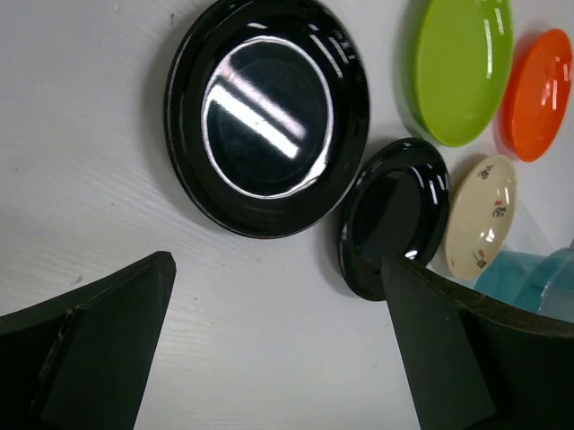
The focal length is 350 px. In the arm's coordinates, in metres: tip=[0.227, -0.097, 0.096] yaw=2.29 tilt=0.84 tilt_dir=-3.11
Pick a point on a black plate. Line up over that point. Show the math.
Black plate: pixel (267, 91)
Spot straight below the gripper: (207, 220)
Error right in the image ≈ 0.050 m
Error up in the image ≈ 0.075 m
Image right, in the arm's axes = (cos(yaw), sin(yaw)) = (cos(2.29), sin(2.29)) = (-0.659, 0.752)
Image up, in the arm's axes = (-sin(yaw), cos(yaw)) = (-0.752, -0.659)
Move = error right × image right + error up × image up = 0.050 × (-0.659, 0.752) + 0.075 × (-0.752, -0.659) = (-0.089, -0.012) m
Target = tip + move = (0.227, -0.097) + (-0.089, -0.012) = (0.138, -0.109) m
Length of the move = √((-0.089)² + (-0.012)²) = 0.090 m
Lined up before moving (within 0.02 m)? 0.090 ≥ 0.02, so no
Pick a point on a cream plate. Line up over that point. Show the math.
Cream plate: pixel (485, 201)
Spot straight below the gripper: (207, 220)
Error right in the image ≈ 0.364 m
Error up in the image ≈ -0.041 m (measured in the arm's xy plane; from this camera angle, the point appears above the landing spot)
Image right, in the arm's axes = (cos(yaw), sin(yaw)) = (cos(2.29), sin(2.29)) = (-0.659, 0.752)
Image up, in the arm's axes = (-sin(yaw), cos(yaw)) = (-0.752, -0.659)
Move = error right × image right + error up × image up = 0.364 × (-0.659, 0.752) + (-0.041) × (-0.752, -0.659) = (-0.209, 0.301) m
Target = tip + move = (0.227, -0.097) + (-0.209, 0.301) = (0.018, 0.204) m
Length of the move = √((-0.209)² + 0.301²) = 0.366 m
Lined up before moving (within 0.02 m)? 0.366 ≥ 0.02, so no
